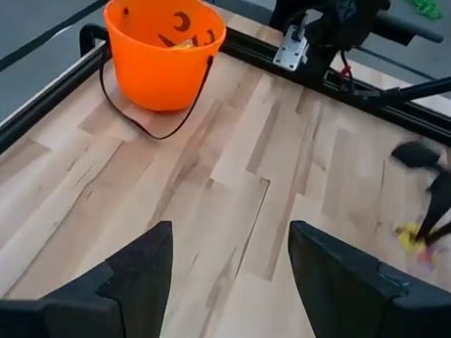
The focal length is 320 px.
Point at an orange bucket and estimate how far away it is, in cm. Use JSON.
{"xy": [166, 59], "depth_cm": 43.5}
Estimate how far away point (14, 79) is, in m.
1.713
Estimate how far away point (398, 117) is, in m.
0.642
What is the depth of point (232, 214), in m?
0.451
